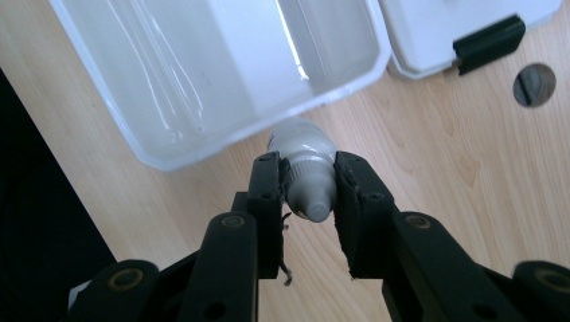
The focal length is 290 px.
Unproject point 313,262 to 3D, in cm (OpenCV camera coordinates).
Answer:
(3.5, 12.0, 34.3)

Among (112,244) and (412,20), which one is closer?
(412,20)

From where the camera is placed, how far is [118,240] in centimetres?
32.4

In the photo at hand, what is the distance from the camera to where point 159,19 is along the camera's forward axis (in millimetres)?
286

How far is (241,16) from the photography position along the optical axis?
0.954 ft

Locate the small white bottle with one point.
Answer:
(304, 176)

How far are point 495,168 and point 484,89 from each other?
0.305 feet

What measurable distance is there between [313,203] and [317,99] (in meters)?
0.103

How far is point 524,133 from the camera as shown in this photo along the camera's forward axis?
0.333 meters

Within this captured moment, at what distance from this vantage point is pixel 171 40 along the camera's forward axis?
0.953 ft

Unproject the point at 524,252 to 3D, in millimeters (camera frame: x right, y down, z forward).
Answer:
(299, 115, 361)

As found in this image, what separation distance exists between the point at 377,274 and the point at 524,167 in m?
0.366

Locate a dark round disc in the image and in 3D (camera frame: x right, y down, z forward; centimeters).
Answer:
(534, 85), at (27.9, -8.4, 32.4)

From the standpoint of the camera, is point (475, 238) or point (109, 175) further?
point (475, 238)

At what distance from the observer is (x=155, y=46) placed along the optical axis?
11.43 inches

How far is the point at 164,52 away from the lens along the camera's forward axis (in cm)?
29.2

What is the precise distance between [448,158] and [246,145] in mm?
228

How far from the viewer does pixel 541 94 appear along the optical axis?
32.6 cm

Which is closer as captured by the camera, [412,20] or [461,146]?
[412,20]
